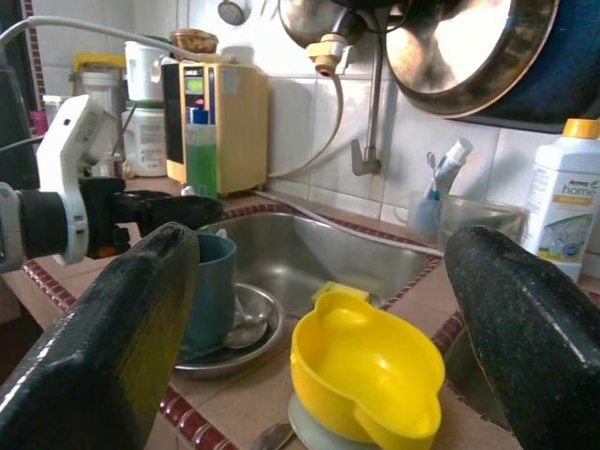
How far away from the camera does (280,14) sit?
27.51 inches

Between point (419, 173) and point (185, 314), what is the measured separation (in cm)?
68.6

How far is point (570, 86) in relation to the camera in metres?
0.507

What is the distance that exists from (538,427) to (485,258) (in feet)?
0.105

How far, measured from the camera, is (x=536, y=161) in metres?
0.537

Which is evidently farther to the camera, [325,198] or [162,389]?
[325,198]

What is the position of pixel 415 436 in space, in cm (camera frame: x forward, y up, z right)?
(20.3, -11.7, 6.3)

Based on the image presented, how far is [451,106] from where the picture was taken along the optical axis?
1.994 feet

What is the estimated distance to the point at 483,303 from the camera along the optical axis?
80 mm

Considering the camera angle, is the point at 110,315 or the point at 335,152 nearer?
the point at 110,315

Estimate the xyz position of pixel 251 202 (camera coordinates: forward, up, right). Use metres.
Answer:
(0.855, 0.039, -0.108)

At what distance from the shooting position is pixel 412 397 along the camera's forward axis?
0.265 m

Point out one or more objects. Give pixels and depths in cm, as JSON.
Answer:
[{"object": "pale disc", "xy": [313, 423], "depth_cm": 25.9}, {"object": "spoon", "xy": [246, 330], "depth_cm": 37.3}]

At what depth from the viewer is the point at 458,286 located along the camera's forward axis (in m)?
0.092

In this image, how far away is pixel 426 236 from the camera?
666 mm

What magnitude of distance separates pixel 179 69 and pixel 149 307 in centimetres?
87.6

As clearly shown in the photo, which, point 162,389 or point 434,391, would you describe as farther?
point 434,391

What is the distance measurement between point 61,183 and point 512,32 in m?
0.552
